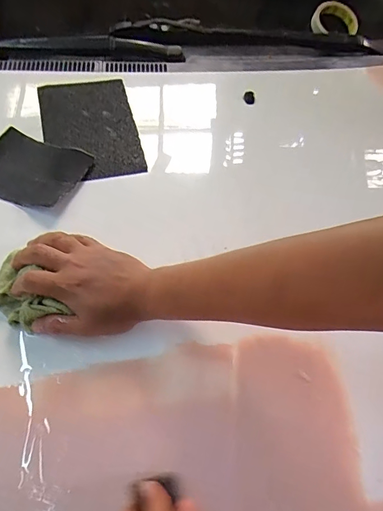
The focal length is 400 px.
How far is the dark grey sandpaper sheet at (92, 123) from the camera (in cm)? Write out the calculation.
Edge pixels: (85, 82), (98, 179)
Real size ≈ 15.1 cm
Apparent size = √((98 - 85)² + (179 - 82)²) = 98 px
Depth = focal length × real size / apparent size = 400 × 15.1 / 98 = 61.6 cm
